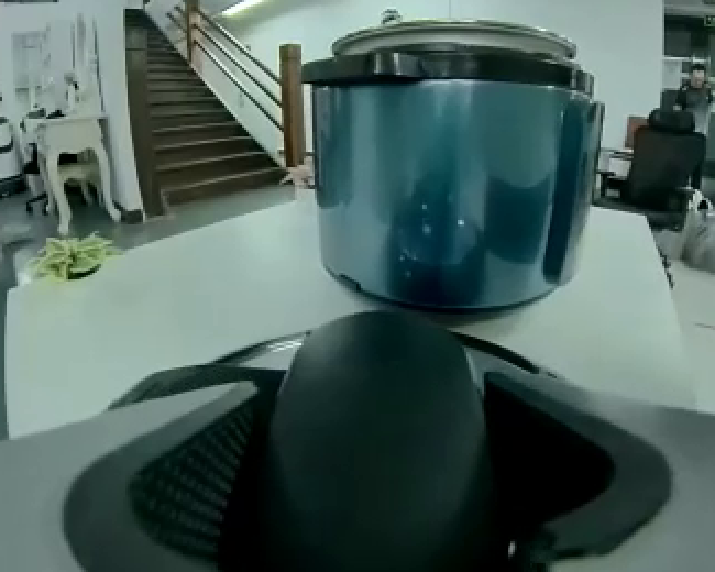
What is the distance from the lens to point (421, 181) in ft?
0.648

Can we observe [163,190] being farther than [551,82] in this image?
Yes

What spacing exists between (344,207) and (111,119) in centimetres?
242.4

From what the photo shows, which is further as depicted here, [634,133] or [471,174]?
[634,133]

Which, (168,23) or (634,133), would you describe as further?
(168,23)

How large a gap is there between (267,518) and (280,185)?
9.742ft

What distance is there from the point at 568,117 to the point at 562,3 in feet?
10.846

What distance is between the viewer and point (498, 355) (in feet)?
0.572

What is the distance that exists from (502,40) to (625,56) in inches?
126.08

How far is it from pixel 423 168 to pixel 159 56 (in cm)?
497.3

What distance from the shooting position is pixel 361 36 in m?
0.186

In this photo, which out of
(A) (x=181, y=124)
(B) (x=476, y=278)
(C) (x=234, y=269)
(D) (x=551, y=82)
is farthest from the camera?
(A) (x=181, y=124)

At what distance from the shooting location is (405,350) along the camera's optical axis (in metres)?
0.116

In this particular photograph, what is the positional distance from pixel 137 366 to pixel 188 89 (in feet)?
13.563

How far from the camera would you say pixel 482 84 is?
0.518 feet

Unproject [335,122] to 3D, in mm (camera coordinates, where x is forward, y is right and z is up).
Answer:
(216, -16, 116)

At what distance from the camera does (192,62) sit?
342.6 centimetres

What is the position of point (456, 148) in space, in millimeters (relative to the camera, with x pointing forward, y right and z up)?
(180, 59, 80)

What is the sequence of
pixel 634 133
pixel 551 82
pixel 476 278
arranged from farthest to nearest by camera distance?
pixel 634 133 → pixel 476 278 → pixel 551 82

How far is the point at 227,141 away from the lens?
2908mm

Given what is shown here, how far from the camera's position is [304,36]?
3.633 m

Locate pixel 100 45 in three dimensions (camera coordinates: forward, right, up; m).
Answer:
(1.564, -1.809, 1.566)

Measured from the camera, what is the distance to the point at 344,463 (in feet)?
0.294
